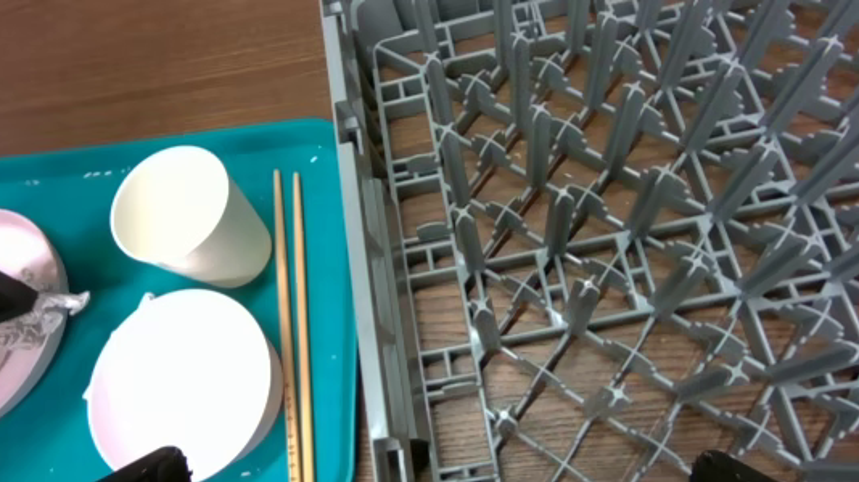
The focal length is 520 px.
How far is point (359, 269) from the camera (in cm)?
26.0
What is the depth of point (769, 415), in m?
0.286
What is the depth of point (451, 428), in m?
0.324
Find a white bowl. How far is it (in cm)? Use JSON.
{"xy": [182, 392], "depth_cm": 34.3}
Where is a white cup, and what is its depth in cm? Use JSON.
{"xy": [187, 225], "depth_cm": 31.7}
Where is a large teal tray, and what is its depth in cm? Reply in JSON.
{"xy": [21, 463], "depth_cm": 36.5}
